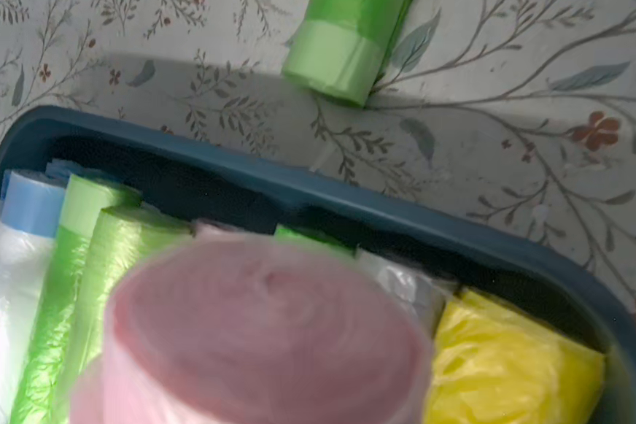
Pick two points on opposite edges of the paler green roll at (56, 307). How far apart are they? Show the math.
True span ≈ 14.1 cm
Opposite edges: (10, 420), (108, 181)
Span in the image = √((108 − 10)² + (420 − 181)²) = 258 px
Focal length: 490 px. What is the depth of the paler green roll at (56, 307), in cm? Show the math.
Depth = focal length × true span ÷ span in the image = 490 × 14.1 ÷ 258 = 26.8 cm
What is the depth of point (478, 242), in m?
0.165
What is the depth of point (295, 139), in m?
0.284
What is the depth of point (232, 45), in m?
0.309
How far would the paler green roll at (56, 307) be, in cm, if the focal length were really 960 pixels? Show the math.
Depth = focal length × true span ÷ span in the image = 960 × 14.1 ÷ 258 = 52.5 cm
